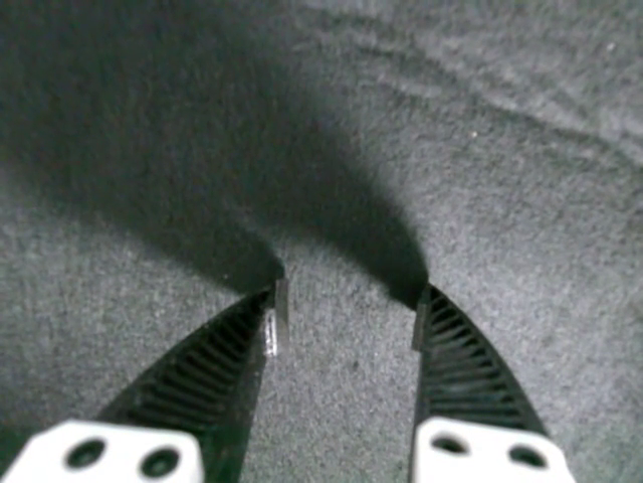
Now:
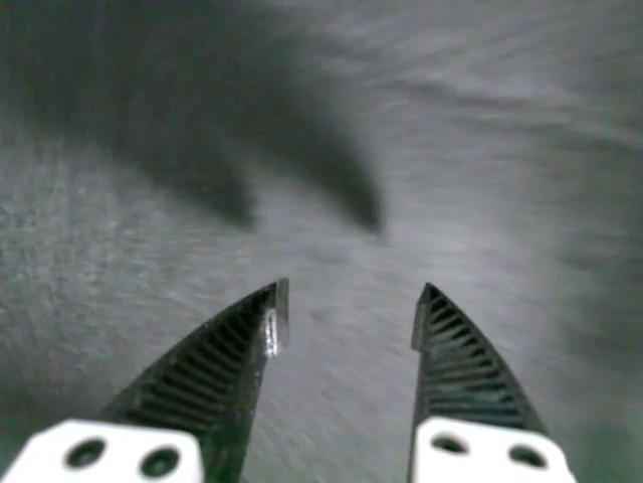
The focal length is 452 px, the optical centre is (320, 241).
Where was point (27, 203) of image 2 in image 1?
[31, 226]
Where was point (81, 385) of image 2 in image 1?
hidden
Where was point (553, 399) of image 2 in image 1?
[606, 466]
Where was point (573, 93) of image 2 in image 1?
out of view
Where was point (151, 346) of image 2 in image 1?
hidden
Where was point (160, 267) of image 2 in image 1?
[180, 304]
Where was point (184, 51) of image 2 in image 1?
[231, 62]
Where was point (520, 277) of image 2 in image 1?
[588, 333]
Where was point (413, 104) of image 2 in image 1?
[489, 135]
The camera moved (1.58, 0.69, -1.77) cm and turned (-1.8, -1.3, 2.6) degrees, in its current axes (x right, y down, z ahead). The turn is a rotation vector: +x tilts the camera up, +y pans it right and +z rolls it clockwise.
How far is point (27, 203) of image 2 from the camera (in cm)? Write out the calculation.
In image 1: (31, 226)
Lens distortion: small
Corrected for the turn = (31, 226) rotated by (1.8, 1.3, -2.6) degrees = (44, 225)
Shift in y = 225 - 203 = 22 px
Pixels from centre = 225 - 241 = -16 px
Depth = (focal length × move down - pixels from centre × move ahead) / shift = (452 × 0.69 - (-16) × (-1.77)) / 22 = (311.88 - 28.32) / 22 = 283.56 / 22 = 12.9 cm
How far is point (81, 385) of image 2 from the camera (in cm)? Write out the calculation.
In image 1: hidden, so can't triangulate
Estimated depth ≈ 16.3 cm
